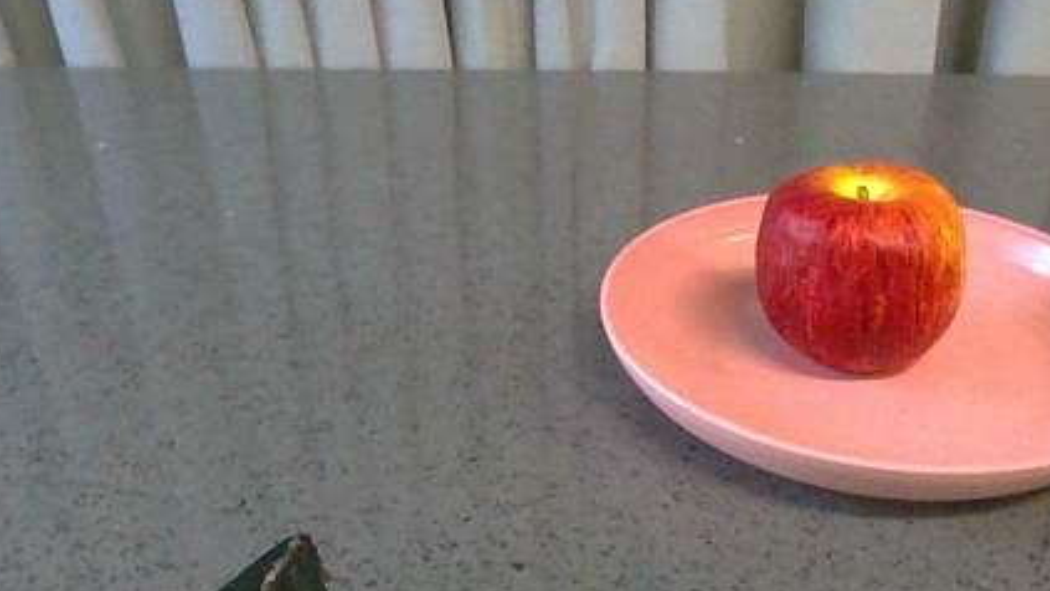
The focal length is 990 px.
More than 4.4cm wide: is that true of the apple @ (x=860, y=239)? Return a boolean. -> true
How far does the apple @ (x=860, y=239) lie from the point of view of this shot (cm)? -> 30.9cm
